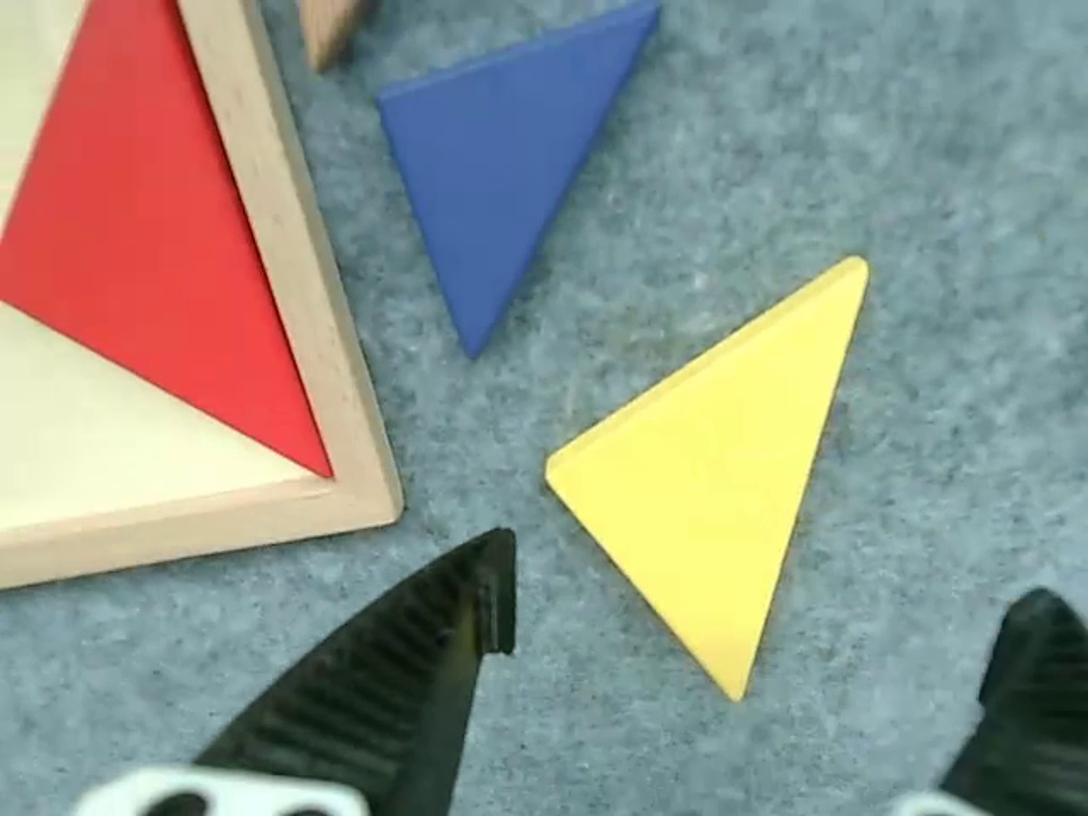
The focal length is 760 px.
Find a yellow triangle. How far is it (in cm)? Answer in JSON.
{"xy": [725, 468], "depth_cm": 14.5}
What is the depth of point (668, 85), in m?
0.128
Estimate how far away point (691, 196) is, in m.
0.134
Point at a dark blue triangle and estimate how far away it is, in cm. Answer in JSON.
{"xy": [502, 155], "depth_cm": 12.4}
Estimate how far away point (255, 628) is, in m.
0.171
